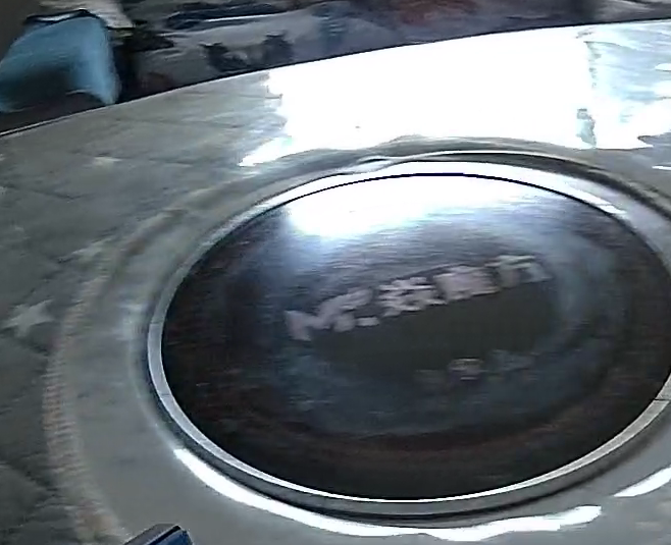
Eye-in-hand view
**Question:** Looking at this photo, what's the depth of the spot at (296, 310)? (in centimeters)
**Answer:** 33

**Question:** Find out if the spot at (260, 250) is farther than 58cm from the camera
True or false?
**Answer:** false

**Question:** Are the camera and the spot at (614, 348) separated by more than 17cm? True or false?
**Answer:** true

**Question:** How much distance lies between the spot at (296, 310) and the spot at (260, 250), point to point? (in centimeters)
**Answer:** 6

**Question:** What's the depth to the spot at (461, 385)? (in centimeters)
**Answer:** 28

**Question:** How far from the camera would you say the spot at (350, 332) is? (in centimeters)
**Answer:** 31

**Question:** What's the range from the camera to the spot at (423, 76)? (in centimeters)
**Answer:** 56

